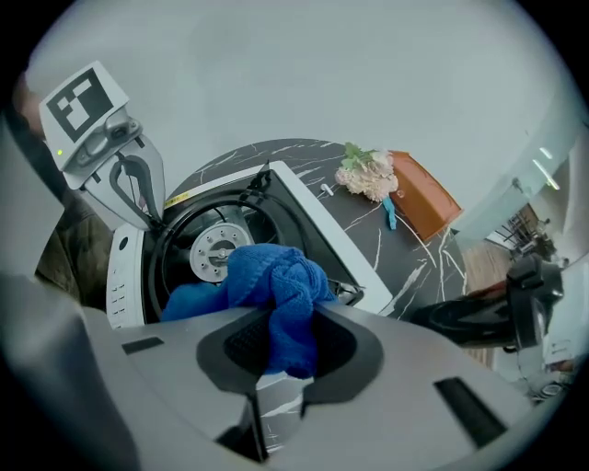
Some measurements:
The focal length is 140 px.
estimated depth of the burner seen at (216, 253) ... 13.7 centimetres
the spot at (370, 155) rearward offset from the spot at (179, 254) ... 12.1 centimetres
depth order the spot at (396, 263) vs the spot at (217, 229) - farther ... the spot at (396, 263)
